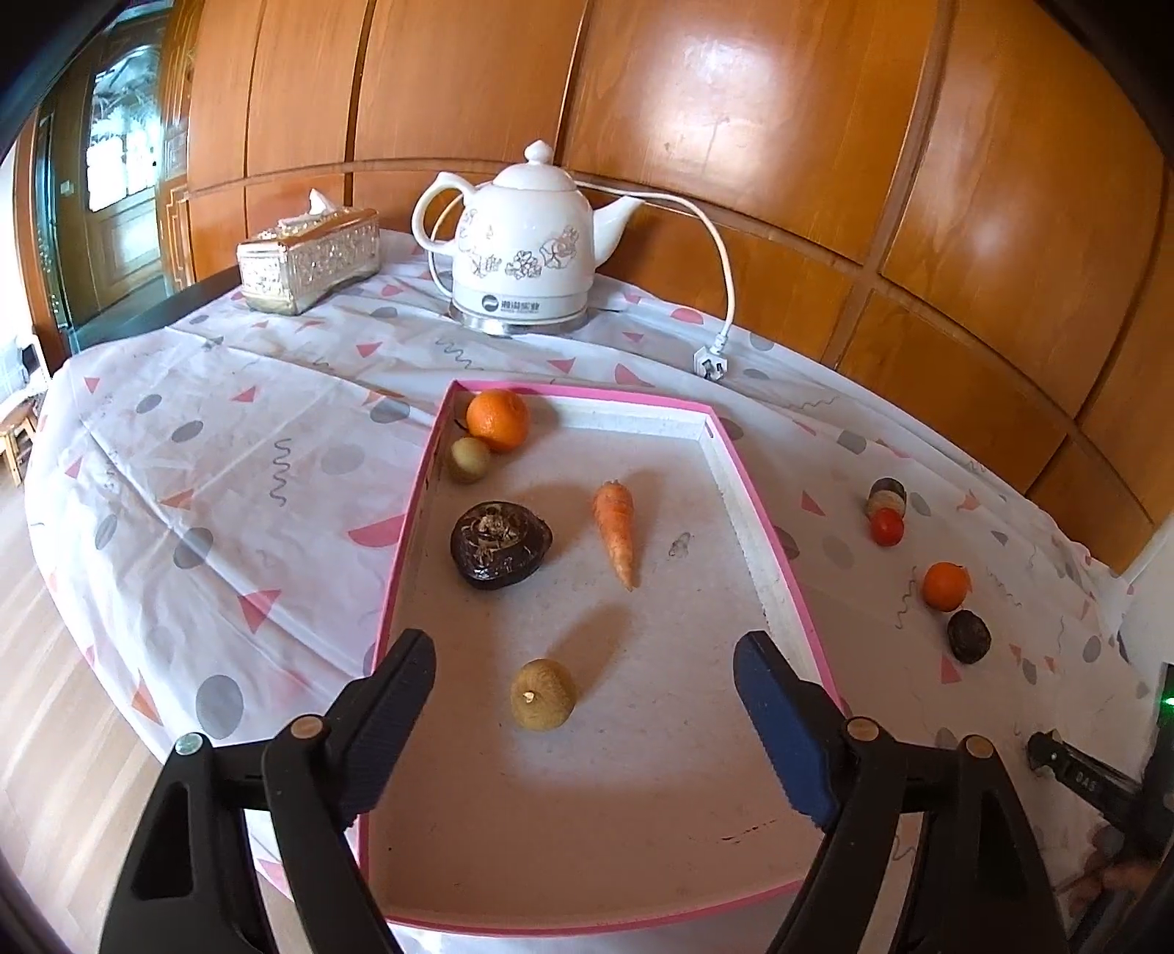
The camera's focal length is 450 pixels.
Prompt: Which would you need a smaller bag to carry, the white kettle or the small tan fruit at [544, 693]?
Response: the small tan fruit

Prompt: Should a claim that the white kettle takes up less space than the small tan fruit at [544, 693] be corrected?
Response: yes

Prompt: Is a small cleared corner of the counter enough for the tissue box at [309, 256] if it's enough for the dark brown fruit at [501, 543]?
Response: no

